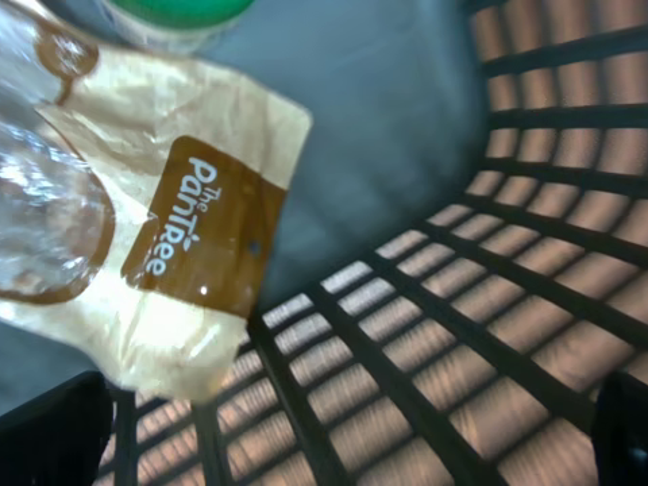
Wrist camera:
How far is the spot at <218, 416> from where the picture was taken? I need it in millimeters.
Roughly 184 mm from the viewpoint.

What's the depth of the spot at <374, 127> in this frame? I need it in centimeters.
Depth: 25.0 cm.

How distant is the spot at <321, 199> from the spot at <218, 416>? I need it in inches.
I get 4.9 in.

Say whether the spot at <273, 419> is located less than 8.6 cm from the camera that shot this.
No

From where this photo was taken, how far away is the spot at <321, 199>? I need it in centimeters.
About 24.9 cm from the camera.

